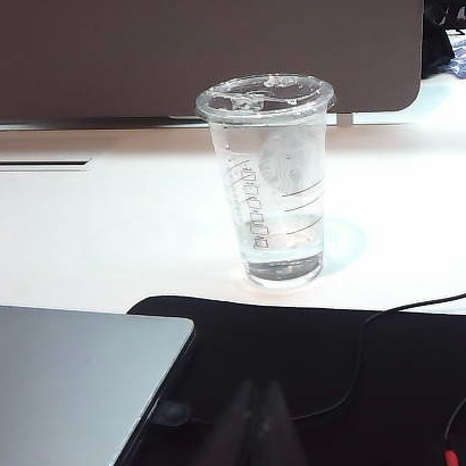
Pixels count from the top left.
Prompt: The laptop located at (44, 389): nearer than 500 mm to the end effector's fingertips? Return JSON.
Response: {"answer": true}

